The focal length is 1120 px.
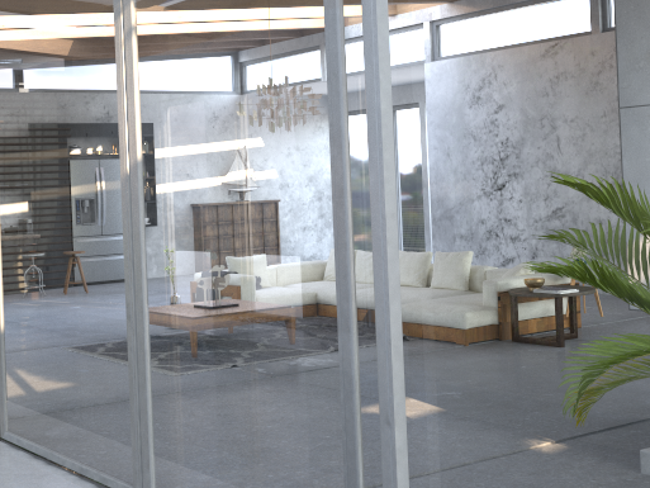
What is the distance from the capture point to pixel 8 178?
250 inches

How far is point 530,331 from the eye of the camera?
128 inches

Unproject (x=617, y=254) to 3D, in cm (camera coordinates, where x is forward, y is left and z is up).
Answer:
(299, -77, -3)

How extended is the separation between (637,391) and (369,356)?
1.03 metres

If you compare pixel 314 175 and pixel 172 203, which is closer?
pixel 314 175

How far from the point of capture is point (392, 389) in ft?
12.0

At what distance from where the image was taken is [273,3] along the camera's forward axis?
13.4 ft

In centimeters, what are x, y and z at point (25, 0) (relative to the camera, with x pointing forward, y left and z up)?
(599, 162, 132)

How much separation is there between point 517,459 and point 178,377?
191cm

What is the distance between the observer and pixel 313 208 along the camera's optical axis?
12.9 ft

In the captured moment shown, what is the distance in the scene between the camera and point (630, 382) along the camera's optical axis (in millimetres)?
2987

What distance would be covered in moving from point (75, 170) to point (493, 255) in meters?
2.86

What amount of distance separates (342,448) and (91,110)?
7.65ft

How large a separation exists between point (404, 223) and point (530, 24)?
2.69ft

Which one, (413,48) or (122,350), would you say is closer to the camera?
(413,48)

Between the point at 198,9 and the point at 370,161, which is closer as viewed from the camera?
the point at 370,161

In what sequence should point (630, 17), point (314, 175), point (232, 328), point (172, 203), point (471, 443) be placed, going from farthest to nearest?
point (172, 203)
point (232, 328)
point (314, 175)
point (471, 443)
point (630, 17)

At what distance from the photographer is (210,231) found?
14.9 feet

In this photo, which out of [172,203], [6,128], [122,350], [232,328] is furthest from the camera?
[6,128]

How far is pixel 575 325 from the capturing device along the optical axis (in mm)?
3122

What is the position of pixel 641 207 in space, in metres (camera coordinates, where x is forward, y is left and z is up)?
(2.91, -0.82, 0.10)

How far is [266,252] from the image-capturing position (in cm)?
421

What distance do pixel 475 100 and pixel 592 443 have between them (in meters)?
1.04
